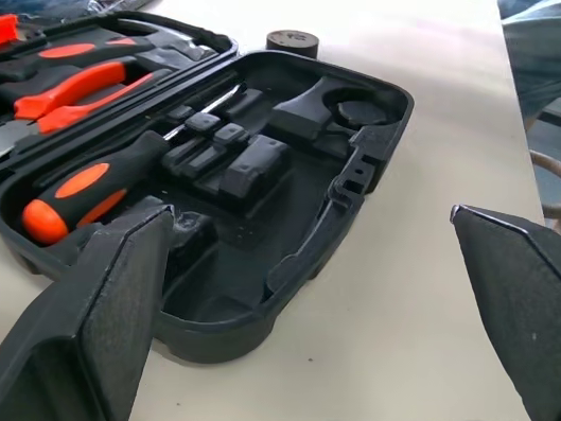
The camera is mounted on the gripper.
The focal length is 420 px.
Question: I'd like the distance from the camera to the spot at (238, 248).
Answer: 8.1 in

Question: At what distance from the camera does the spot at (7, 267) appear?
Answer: 7.7 in

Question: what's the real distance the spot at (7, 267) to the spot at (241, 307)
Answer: 4.5 in

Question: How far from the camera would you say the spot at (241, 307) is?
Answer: 6.9 in

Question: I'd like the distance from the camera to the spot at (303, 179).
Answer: 9.8 in

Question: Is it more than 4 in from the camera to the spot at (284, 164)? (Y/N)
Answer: Y

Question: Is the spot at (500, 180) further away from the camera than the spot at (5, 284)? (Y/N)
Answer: Y

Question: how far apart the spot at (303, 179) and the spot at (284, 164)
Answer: 0.6 in

